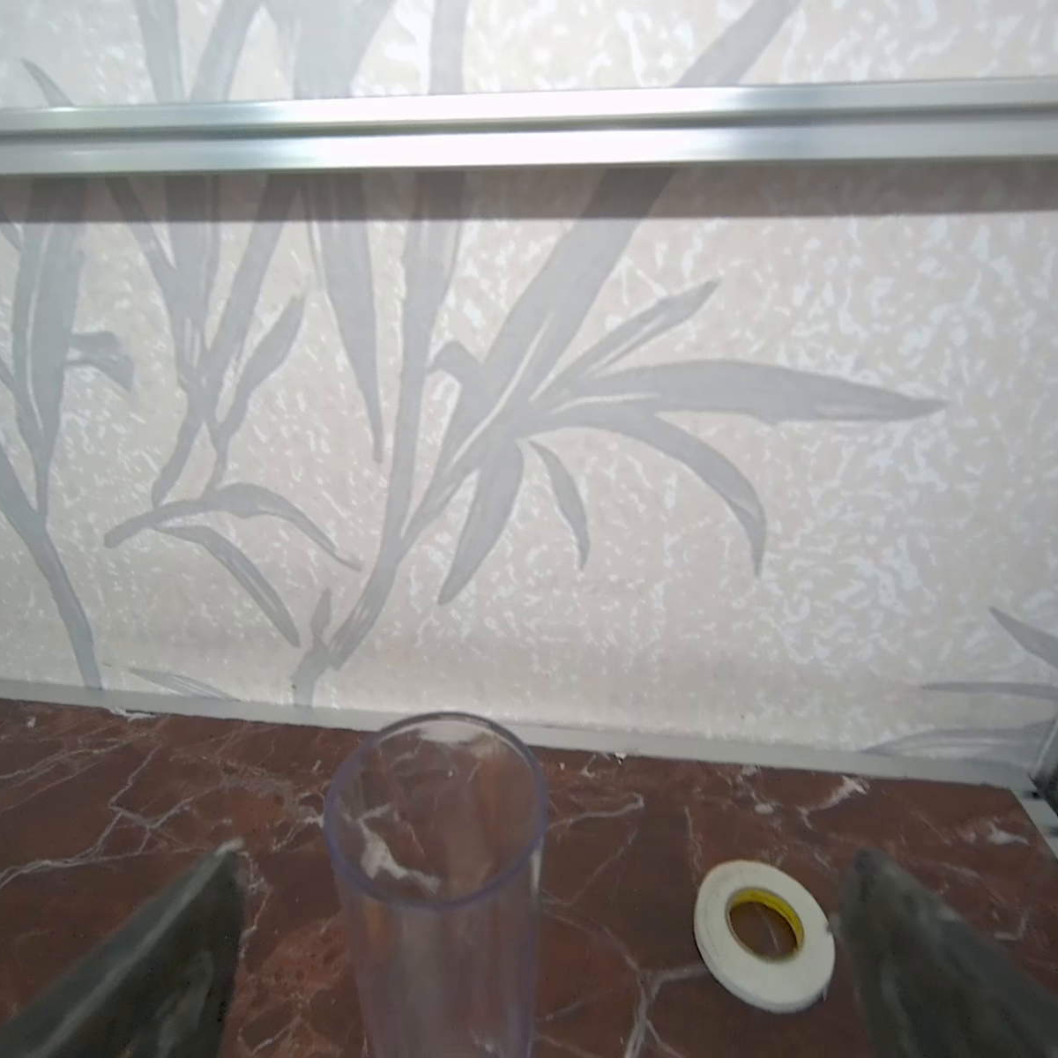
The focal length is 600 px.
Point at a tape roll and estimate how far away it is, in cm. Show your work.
Location: (782, 982)
Edge pixels: (734, 994), (792, 878)
Size in pixels = √((792 − 734)² + (994 − 878)²) = 130 px
Physical size ≈ 7.1 cm
Depth = focal length × physical size ÷ size in pixels = 600 × 7.1 ÷ 130 = 32.8 cm
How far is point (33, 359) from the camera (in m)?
0.43
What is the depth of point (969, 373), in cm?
35.6
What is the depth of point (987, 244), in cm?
32.6
